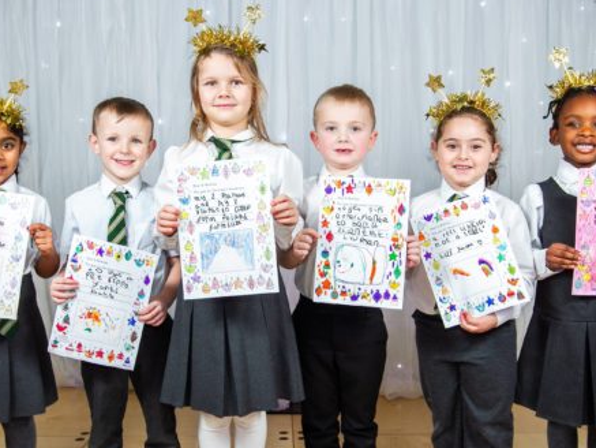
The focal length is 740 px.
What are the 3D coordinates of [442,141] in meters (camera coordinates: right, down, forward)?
(0.43, -0.25, 2.22)

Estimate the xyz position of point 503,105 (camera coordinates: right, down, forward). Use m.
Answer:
(0.99, -0.57, 3.54)

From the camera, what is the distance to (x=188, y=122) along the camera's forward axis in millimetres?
3549

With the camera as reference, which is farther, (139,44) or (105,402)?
(139,44)

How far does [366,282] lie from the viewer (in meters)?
2.13

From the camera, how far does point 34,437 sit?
2.30 metres

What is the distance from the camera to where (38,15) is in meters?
3.54

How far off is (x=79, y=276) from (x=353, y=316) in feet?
2.76

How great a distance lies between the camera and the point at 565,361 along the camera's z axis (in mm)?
2162

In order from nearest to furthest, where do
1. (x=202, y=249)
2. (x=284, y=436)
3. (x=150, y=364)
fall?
(x=202, y=249)
(x=150, y=364)
(x=284, y=436)

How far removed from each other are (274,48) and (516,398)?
1994mm

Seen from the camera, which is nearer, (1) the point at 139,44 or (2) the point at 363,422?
(2) the point at 363,422

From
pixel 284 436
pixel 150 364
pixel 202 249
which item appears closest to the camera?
pixel 202 249

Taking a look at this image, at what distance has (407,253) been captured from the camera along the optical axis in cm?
217

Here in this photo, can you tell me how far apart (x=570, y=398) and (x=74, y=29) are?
274 cm

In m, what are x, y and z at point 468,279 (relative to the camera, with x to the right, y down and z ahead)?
(0.49, 0.16, 2.10)

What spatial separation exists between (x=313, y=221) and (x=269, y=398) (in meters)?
0.57

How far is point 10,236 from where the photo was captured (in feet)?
6.87

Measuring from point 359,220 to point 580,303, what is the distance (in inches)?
27.7

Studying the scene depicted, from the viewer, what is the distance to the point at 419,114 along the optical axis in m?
3.56

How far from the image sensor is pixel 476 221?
208cm

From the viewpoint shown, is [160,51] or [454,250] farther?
[160,51]

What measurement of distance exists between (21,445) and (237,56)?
1357mm
